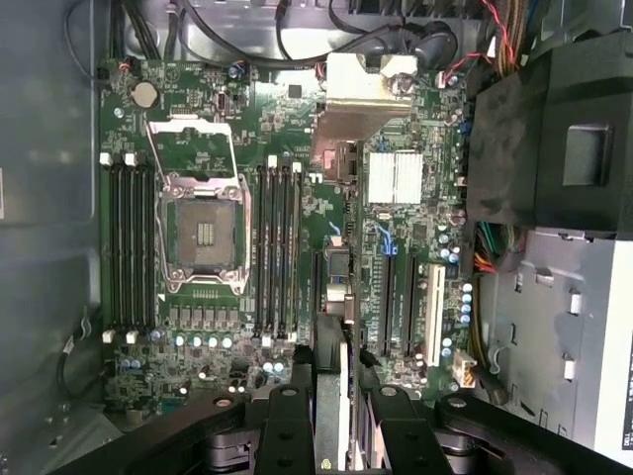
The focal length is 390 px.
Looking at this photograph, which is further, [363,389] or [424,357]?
[424,357]

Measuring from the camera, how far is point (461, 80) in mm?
322

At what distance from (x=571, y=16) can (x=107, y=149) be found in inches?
13.59

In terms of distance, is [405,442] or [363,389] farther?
[363,389]

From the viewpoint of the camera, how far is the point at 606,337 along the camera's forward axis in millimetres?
195

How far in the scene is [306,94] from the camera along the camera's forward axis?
323 mm

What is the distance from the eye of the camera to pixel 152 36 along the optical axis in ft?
1.09

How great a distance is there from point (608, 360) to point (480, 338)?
140mm

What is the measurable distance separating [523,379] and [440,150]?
0.614 feet

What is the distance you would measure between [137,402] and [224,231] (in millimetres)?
174

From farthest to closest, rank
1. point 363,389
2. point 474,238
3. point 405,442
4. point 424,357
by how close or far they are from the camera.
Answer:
point 424,357 > point 474,238 > point 363,389 > point 405,442

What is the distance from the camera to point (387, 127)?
12.85 inches

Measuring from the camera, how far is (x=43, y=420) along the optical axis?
0.882ft

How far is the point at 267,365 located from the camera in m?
0.34

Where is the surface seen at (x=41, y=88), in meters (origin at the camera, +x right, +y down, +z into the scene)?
(-0.182, -0.102, 0.255)

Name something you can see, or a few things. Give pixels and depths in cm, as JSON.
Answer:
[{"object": "bare CPU socket", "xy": [203, 233], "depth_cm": 33.1}, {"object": "gpu", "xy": [333, 410], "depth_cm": 12.9}]

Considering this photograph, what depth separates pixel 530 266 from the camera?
26.4cm

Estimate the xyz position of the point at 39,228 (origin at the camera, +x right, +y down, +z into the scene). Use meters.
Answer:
(-0.186, -0.009, 0.259)
